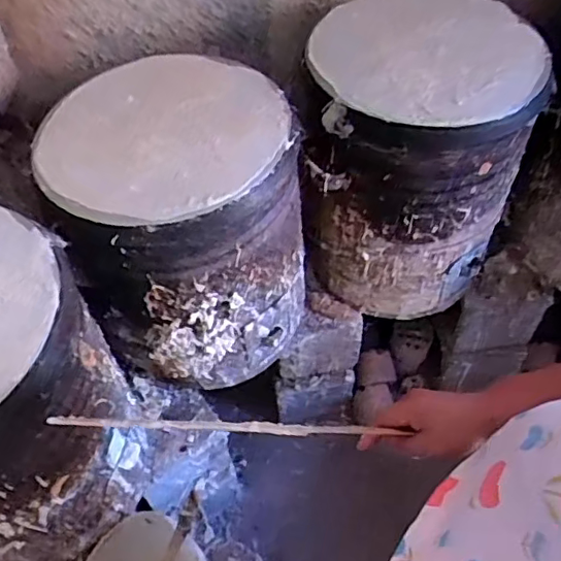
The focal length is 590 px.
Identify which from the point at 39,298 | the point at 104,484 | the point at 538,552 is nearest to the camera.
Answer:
the point at 538,552

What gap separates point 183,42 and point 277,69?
20.6 cm

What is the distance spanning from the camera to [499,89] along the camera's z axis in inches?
33.54

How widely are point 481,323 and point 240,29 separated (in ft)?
2.585

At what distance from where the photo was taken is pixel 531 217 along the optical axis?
1.162m

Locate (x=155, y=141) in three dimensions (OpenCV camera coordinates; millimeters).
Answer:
(-176, -195, 826)

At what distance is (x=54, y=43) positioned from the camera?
1.198m

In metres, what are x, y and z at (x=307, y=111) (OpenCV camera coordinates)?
(0.043, -0.264, 0.919)

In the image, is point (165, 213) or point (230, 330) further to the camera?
point (230, 330)

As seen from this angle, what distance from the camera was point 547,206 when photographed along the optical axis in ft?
3.643

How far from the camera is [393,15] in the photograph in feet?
3.056

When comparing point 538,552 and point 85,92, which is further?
point 85,92

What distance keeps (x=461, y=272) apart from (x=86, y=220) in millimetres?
692

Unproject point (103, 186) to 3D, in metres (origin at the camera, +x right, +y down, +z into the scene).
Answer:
(-0.236, -0.126, 0.781)

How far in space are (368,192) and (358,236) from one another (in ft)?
0.381

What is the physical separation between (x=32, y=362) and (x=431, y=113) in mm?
605

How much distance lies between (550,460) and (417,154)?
569 mm

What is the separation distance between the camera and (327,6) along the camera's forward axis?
1.131 meters

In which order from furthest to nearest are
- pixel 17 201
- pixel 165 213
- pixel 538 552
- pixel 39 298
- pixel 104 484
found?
1. pixel 17 201
2. pixel 104 484
3. pixel 165 213
4. pixel 39 298
5. pixel 538 552

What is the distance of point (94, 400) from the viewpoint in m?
0.793

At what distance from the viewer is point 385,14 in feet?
3.045

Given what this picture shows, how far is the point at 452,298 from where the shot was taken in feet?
3.861

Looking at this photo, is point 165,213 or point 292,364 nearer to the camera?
point 165,213
